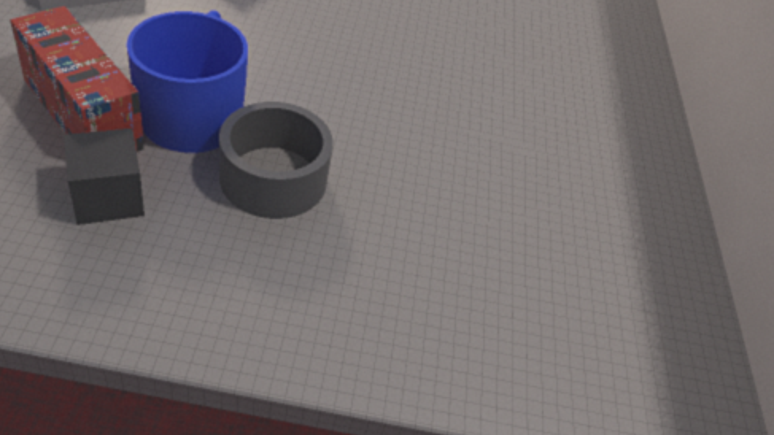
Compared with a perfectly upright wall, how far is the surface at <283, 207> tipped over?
approximately 0 deg
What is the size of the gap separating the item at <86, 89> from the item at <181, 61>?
approximately 0.5cm
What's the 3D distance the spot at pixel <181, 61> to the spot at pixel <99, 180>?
approximately 17.3cm
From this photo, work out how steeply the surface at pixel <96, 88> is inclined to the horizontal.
approximately 0 deg
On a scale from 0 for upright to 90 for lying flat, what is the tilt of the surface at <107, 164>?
approximately 90 deg
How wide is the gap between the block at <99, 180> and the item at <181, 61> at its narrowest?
approximately 3.1cm
